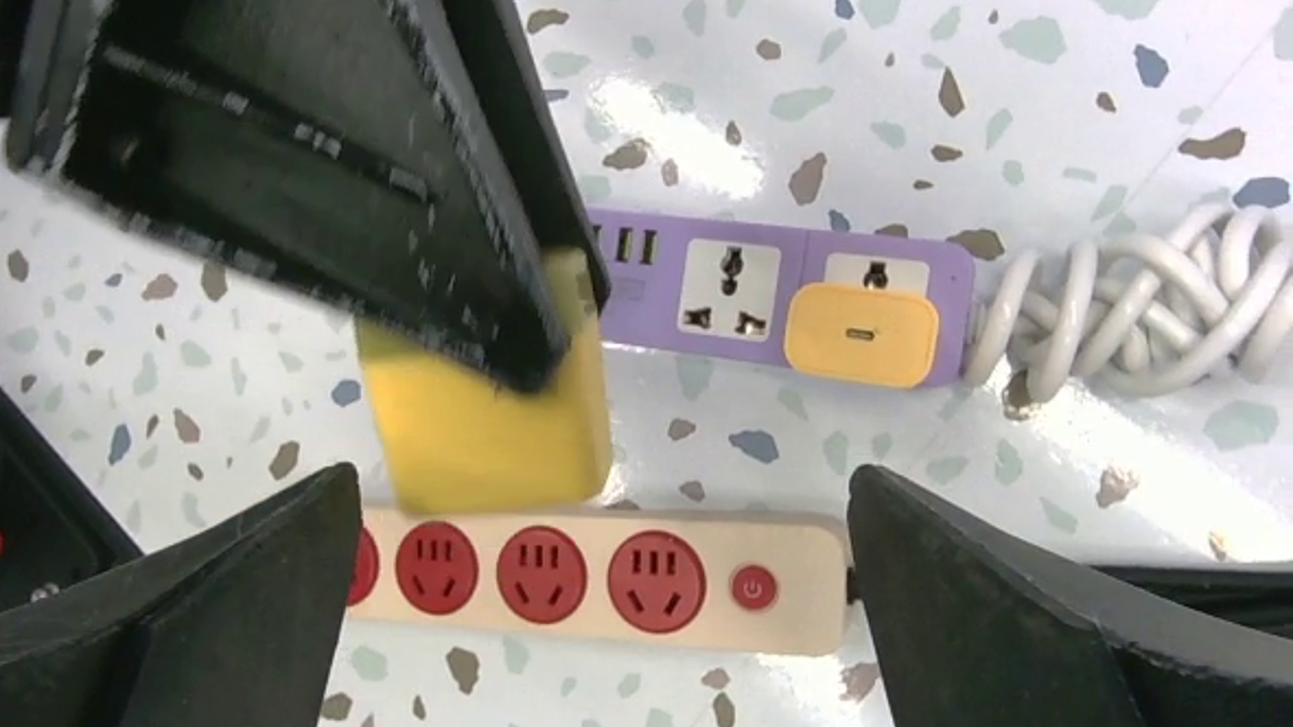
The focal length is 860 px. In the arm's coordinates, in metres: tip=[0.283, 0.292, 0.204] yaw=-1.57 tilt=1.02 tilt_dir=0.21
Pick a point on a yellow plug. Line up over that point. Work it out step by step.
Yellow plug: at (863, 336)
Spot straight below the gripper: (609, 486)
Offset right in the image ≈ 0.039 m
Offset up in the image ≈ 0.043 m
Image right, in the arm's axes = (cos(yaw), sin(yaw)) = (cos(-1.57), sin(-1.57)) = (0.001, -1.000)
Image up, in the arm's axes = (-sin(yaw), cos(yaw)) = (1.000, 0.001)
Move = offset right · image right + offset up · image up = 0.039 · (0.001, -1.000) + 0.043 · (1.000, 0.001) = (0.043, -0.039) m
Target = tip + move = (0.283, 0.292) + (0.043, -0.039) = (0.326, 0.253) m
Length of the move = √(0.043² + (-0.039)²) = 0.058 m
Lined up before moving (within 0.02 m)? 0.058 ≥ 0.02, so no
